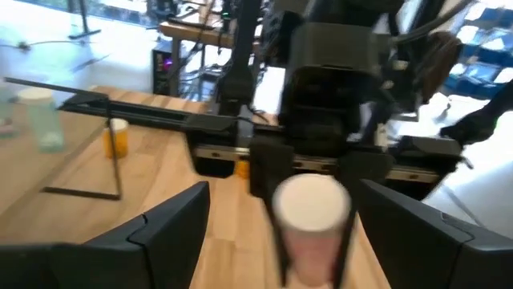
I need to point straight at the small teal bottle @ 36,97. How much left/right, how much up/down?
left by 21.8 centimetres, up by 1.7 centimetres
For this image, determine the depth of the pink bottle @ 310,201.
around 9.9 centimetres
If the end effector travels 9 centimetres straight along where it's pointed, does it stop short of the small teal bottle @ 36,97?
yes
Sideways, where's the pink bottle @ 310,201 compared to the fingertips?
right by 1.0 centimetres
